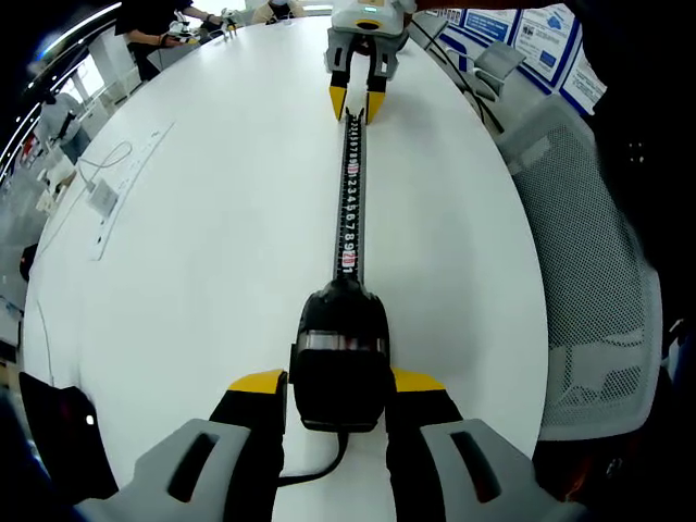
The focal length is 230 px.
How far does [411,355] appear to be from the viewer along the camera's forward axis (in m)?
0.174

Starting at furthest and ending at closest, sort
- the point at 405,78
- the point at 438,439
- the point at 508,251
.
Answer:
the point at 405,78
the point at 508,251
the point at 438,439

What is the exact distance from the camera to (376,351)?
8.7cm

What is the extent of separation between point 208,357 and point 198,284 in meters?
0.070

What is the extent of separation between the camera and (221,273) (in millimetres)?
195

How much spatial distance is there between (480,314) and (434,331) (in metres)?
0.053

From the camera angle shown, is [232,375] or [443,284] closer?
[232,375]

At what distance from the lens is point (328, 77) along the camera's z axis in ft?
1.129

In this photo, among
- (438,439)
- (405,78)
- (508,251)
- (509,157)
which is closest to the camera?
(438,439)

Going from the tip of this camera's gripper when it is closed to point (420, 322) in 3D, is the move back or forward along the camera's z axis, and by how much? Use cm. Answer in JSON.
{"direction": "forward", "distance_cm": 6.9}

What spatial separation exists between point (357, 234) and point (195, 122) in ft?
1.240

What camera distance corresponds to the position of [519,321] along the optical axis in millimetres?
184

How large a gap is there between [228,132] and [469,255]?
36.2 centimetres

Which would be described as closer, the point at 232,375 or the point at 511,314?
the point at 232,375

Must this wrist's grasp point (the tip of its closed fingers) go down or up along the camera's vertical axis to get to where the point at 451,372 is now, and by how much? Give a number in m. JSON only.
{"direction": "down", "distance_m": 0.036}

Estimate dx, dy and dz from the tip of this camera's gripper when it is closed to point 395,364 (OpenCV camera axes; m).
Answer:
(0.040, 0.023, 0.056)

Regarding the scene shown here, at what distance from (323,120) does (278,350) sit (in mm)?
296

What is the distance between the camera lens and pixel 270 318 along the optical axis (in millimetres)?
183

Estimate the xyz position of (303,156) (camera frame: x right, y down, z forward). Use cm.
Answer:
(-4.5, -12.9, 24.9)

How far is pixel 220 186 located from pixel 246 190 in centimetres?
3.9

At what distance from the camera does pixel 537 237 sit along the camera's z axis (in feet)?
0.832

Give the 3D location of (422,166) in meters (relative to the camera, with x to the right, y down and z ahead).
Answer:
(0.097, -0.118, 0.248)

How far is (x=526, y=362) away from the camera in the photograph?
0.168 meters

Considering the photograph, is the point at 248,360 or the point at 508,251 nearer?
the point at 248,360

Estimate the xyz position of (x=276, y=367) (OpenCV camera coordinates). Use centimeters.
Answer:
(-5.3, 8.3, 16.8)

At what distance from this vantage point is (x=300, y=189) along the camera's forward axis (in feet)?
0.755

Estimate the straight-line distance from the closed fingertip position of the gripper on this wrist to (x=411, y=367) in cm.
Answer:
8.2
